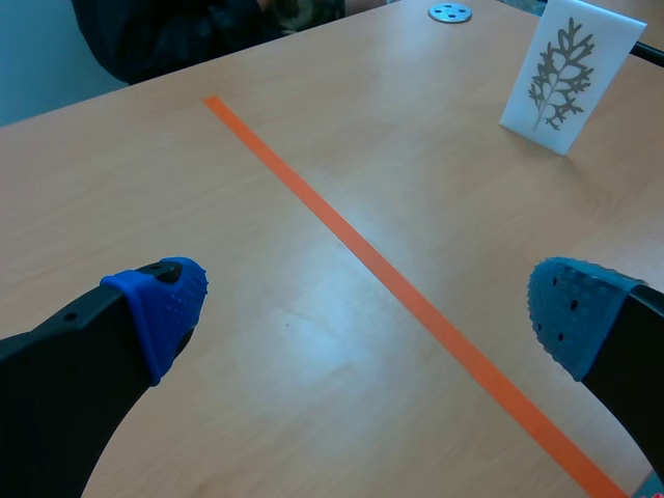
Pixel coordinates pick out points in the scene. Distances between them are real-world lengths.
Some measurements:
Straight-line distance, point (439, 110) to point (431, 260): 0.241 m.
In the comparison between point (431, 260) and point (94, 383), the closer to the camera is point (94, 383).
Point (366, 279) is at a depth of 0.361 m.
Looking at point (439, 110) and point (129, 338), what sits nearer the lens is point (129, 338).
